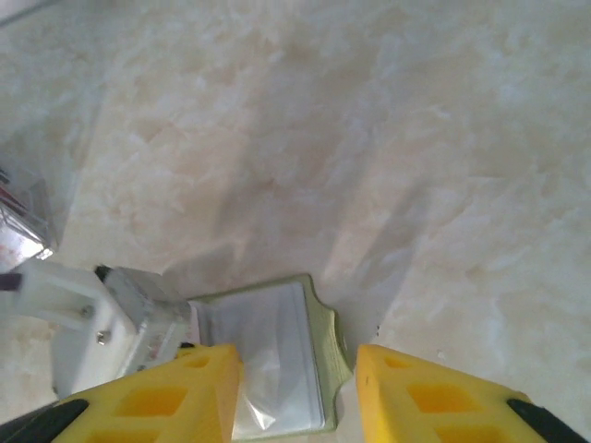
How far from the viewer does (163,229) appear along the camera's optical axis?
12.64 inches

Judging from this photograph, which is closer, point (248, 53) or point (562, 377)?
point (562, 377)

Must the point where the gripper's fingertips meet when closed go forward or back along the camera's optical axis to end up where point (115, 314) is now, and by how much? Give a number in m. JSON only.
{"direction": "forward", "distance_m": 0.052}

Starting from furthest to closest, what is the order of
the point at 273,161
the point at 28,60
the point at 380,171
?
the point at 28,60, the point at 273,161, the point at 380,171

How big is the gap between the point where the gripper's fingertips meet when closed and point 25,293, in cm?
12.7

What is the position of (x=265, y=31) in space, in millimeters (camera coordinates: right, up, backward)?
(-30, 190, -354)

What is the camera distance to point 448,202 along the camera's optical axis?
0.258m

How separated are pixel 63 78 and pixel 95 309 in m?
0.393

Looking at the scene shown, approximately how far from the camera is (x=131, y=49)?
40.5 centimetres

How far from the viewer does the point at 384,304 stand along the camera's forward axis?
0.821 ft

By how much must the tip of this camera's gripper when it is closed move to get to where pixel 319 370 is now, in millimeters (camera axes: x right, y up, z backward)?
(16, -64, -154)

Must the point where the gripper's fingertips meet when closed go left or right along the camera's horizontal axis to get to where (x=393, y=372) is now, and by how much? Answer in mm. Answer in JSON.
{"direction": "right", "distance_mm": 20}

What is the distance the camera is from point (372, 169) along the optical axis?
0.923ft

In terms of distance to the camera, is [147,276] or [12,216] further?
[12,216]

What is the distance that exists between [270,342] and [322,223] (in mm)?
96

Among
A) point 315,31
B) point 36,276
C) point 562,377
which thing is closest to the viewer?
point 36,276

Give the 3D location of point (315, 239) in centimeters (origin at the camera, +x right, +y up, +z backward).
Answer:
(1.5, -1.1, -27.8)

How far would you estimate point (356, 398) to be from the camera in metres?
0.238

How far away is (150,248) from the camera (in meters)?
0.319

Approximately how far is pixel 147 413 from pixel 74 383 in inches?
4.10

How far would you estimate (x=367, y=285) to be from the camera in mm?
257

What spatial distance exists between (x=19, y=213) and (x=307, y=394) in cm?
30.7

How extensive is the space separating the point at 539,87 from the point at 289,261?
0.225 meters

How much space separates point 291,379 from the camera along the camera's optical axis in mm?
251

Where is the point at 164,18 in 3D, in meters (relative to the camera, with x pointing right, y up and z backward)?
(-0.147, 0.232, -0.403)

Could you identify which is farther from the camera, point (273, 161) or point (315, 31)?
point (315, 31)

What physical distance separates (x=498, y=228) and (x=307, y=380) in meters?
0.166
